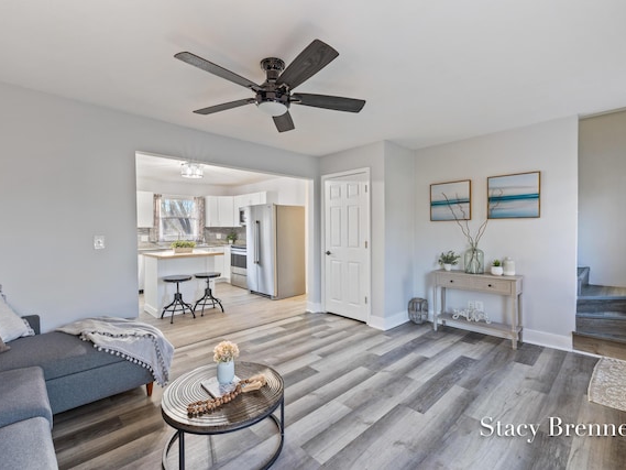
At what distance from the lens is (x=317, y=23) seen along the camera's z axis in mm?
1715

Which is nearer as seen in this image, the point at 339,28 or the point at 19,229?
the point at 339,28

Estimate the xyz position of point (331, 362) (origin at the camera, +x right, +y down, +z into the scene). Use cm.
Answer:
(18, 129, 303)

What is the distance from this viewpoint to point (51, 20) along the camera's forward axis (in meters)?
1.63

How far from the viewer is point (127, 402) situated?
231 centimetres

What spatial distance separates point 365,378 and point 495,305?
2.18m

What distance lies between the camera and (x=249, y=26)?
1.73 meters

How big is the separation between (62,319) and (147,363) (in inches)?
41.5

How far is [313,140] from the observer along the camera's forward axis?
394 centimetres

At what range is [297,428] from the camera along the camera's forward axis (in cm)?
203

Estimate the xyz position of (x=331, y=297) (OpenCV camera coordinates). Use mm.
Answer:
(284, 993, 4760)

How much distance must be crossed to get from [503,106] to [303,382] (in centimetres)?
323

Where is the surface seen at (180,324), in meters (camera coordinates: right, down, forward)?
(-1.91, 1.28, 4.24)

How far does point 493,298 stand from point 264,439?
3.27 metres

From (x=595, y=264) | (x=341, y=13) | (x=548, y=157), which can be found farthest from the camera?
(x=595, y=264)

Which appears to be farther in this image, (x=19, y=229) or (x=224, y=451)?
(x=19, y=229)

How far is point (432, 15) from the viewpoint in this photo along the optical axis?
1.68 meters

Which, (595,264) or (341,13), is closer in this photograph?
(341,13)

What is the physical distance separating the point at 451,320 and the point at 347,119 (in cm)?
292

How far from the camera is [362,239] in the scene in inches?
169

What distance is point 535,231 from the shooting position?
3.55 meters

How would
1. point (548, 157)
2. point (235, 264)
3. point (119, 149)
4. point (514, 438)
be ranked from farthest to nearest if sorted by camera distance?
point (235, 264), point (548, 157), point (119, 149), point (514, 438)

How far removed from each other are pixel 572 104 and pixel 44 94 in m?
4.85
